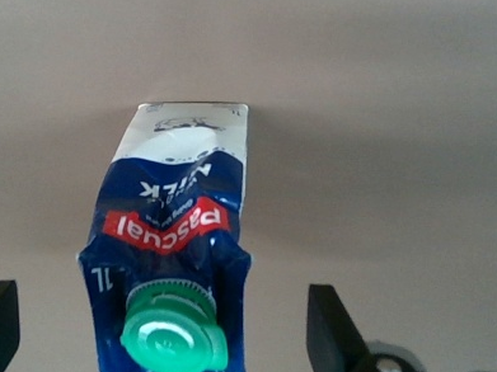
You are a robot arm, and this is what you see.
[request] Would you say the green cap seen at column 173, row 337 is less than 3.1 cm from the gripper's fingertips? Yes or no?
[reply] Yes.
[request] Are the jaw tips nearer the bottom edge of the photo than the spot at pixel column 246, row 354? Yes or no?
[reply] No.
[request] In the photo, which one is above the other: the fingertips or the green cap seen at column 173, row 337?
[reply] The fingertips.
